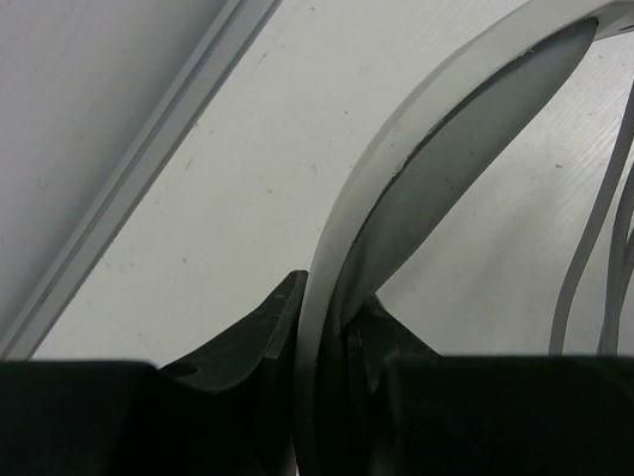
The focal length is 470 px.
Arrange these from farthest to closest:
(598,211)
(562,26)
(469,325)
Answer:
1. (469,325)
2. (598,211)
3. (562,26)

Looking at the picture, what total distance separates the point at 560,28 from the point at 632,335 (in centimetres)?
28.5

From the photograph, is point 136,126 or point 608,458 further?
point 136,126

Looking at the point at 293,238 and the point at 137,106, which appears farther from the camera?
the point at 137,106

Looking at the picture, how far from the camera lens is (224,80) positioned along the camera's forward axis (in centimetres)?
41.0

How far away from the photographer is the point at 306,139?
1.236ft

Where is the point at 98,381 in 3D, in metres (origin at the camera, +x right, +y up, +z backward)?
(-0.016, -0.010, -0.035)

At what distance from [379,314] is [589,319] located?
10.17 inches

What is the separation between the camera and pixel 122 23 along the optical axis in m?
0.39

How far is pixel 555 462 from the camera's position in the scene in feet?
0.09

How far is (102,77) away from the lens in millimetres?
416

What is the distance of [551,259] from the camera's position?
0.31 m

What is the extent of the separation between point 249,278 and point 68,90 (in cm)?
22.1

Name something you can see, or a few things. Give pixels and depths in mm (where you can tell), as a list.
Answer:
- thin pale cable [631, 203]
- curved headband [439, 142]: 86 mm

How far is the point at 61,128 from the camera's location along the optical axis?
0.43 meters

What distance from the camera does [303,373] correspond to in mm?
100

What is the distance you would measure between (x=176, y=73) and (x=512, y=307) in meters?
0.36

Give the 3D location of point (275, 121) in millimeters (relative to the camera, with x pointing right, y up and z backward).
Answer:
(-34, 96, -387)
